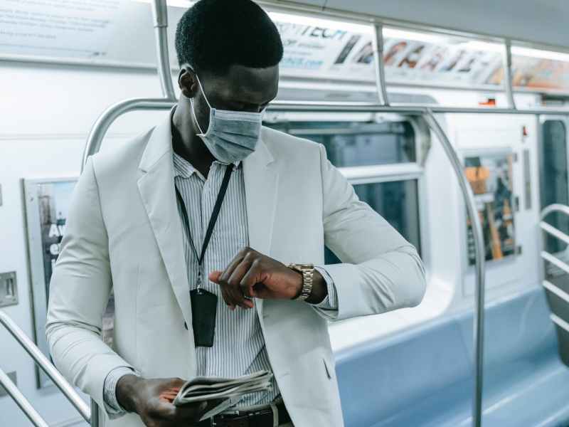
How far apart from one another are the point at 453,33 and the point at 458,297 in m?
2.92

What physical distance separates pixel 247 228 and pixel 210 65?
1.21 feet

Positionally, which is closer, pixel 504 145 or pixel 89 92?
pixel 89 92

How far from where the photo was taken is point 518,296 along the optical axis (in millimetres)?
5125

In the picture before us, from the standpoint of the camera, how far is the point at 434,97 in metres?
4.72

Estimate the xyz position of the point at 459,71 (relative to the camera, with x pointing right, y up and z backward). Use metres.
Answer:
(1.43, 1.16, -4.79)

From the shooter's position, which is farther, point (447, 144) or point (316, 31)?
point (316, 31)

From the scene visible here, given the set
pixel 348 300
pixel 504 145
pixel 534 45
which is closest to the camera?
pixel 348 300

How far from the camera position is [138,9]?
2.79 meters

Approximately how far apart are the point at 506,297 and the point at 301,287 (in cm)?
431

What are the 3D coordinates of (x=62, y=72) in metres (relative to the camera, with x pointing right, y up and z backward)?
(-1.07, 0.68, -2.82)

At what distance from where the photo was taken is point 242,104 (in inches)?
51.9

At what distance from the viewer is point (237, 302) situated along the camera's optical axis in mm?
1190

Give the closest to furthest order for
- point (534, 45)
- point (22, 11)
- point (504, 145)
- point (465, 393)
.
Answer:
point (22, 11) → point (534, 45) → point (465, 393) → point (504, 145)

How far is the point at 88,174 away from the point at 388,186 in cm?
354

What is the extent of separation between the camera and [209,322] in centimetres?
126

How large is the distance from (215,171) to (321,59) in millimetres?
2638

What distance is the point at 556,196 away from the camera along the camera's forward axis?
6.26 meters

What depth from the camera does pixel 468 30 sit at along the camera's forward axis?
2664mm

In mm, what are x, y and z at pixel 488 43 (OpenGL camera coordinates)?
(1033, 864, -2977)

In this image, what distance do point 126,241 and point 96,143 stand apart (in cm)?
52

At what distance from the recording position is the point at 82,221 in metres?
1.28
